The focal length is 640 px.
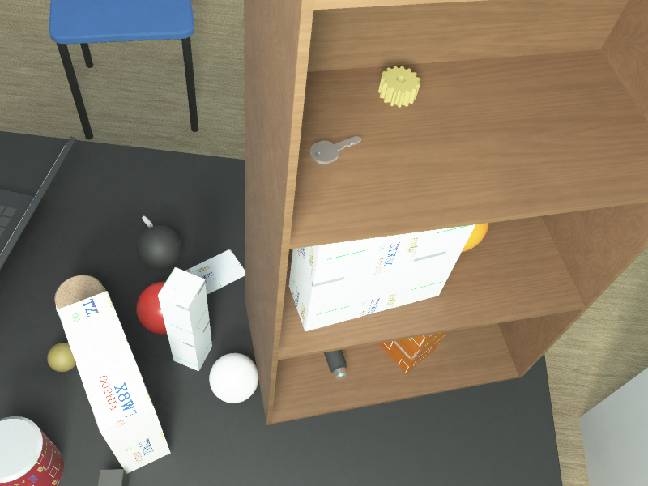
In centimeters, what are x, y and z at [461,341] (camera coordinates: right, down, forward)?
(20.7, 14.9, 96.1)

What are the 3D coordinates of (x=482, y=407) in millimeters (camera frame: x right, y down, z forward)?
(227, 237, 913)

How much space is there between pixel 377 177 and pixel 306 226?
0.267 ft

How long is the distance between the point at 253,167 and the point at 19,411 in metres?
0.502

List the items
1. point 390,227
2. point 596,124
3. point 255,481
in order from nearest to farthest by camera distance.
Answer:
point 390,227 → point 596,124 → point 255,481

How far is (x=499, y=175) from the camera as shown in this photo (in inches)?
21.98

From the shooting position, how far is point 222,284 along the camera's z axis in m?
0.979

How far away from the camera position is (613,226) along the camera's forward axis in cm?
68.6

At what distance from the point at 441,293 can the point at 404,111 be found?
0.808 ft

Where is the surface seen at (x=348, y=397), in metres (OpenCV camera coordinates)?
(0.035, 0.217, 0.895)

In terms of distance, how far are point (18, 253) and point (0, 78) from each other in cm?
177.6

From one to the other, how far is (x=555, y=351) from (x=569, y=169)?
1.606m

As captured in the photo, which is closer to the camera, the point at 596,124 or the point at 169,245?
the point at 596,124

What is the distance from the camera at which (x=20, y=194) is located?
1.019 meters

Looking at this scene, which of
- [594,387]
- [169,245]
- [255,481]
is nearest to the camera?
[255,481]

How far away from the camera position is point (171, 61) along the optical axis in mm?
2582

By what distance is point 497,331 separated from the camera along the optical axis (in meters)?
0.976

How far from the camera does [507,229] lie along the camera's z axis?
806 mm

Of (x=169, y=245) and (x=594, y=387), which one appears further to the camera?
(x=594, y=387)

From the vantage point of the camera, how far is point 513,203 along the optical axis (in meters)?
0.542

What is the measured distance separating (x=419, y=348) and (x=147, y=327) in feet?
1.237

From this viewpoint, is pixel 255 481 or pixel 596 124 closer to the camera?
pixel 596 124

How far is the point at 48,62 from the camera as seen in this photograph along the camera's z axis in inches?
98.82
